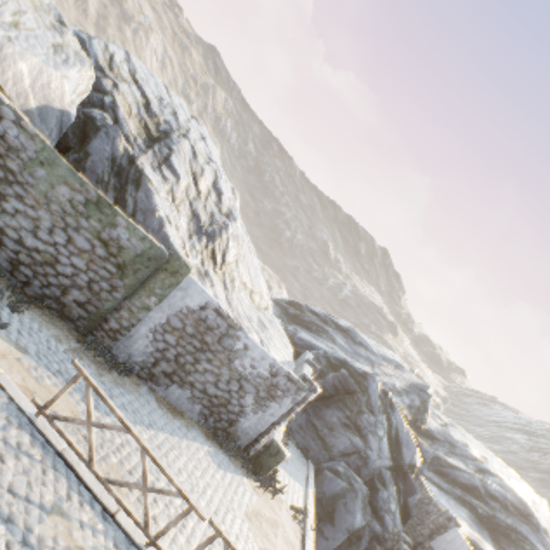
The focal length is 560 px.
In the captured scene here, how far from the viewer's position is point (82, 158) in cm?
1508

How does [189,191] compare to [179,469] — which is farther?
[189,191]

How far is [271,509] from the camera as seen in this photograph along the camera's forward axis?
15.4m

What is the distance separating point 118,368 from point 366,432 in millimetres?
14590

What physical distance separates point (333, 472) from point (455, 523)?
5341mm

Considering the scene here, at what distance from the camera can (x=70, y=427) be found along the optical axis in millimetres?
9710

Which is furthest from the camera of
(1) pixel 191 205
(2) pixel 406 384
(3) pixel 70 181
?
(2) pixel 406 384

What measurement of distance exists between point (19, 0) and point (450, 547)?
932 inches

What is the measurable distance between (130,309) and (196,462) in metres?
4.21

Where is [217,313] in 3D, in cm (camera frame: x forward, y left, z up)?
(1470, 158, -108)

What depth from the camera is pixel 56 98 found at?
48.3 feet

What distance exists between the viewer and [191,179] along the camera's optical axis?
73.6ft

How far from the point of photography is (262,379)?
52.5 feet

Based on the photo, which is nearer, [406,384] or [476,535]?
[476,535]

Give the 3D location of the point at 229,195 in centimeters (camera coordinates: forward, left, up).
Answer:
(2640, 223, 356)

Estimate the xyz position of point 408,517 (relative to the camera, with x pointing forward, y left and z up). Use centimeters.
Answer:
(2516, -609, -1131)

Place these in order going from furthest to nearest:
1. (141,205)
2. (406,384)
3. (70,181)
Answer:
(406,384) > (141,205) > (70,181)

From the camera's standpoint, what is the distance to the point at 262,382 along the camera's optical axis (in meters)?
16.0

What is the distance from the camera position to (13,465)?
7.57 m

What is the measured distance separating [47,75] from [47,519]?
36.8 feet

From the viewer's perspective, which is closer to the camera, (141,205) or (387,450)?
(141,205)

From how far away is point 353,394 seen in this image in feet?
87.4

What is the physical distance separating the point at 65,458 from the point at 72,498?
795 millimetres
